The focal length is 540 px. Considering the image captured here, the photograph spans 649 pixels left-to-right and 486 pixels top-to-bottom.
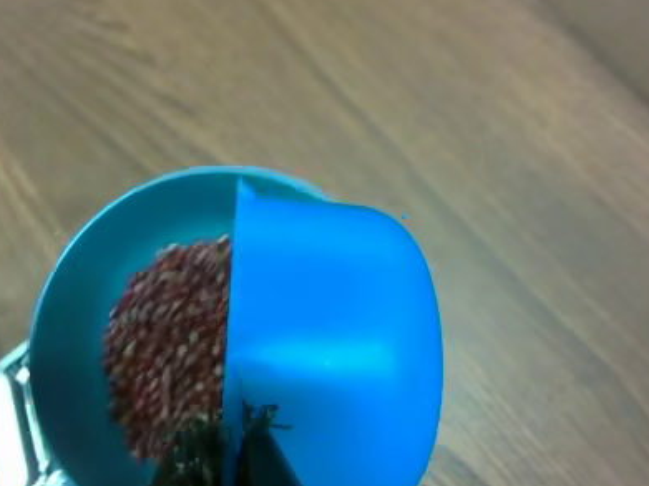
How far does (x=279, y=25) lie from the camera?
1.279 ft

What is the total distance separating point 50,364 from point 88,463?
0.048 metres

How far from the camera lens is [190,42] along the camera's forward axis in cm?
37.6

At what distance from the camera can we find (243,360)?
9.7 cm

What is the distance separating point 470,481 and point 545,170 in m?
0.208

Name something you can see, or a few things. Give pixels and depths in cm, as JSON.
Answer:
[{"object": "scoop", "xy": [334, 352], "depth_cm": 10.3}, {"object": "beans", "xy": [170, 344], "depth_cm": 26.9}, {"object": "bowl", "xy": [68, 352], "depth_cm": 24.4}]

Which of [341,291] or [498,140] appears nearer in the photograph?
[341,291]

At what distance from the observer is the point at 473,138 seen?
15.32 inches

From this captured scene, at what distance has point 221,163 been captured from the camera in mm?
357

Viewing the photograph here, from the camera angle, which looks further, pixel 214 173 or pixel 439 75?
pixel 439 75

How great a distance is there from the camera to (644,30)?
0.389 meters

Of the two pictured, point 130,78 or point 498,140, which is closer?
point 130,78

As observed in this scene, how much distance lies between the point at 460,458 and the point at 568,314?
115mm

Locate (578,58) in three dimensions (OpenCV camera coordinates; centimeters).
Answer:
(17.8, -13.2, 41.8)

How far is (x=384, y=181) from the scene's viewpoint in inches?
14.61

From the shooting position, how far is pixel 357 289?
0.358 feet

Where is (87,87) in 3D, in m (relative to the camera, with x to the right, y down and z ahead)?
(-0.165, -0.109, 0.356)

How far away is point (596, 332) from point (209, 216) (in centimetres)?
25.5
